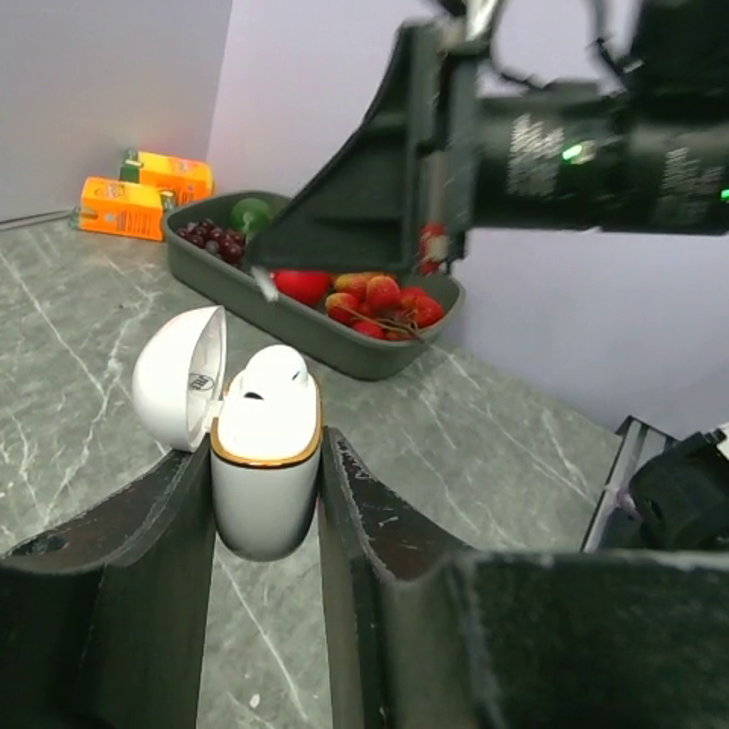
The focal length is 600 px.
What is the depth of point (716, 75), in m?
0.203
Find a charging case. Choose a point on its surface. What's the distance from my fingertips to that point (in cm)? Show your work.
Where the fingertips would meet: pixel (272, 439), depth ≈ 14.9 cm
Charging case: pixel (265, 429), depth ≈ 12.0 cm
Forward = object depth − fingertip depth = 12.0 − 14.9 = -2.9 cm
Right of the fingertips ≈ 0.0 cm
Down from the fingertips ≈ -0.5 cm
Total distance = √(forward² + right² + down²) = √((-2.9)² + 0.0² + (-0.5)²) = 2.9 cm
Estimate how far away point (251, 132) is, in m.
0.887
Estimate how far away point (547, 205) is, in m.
0.242
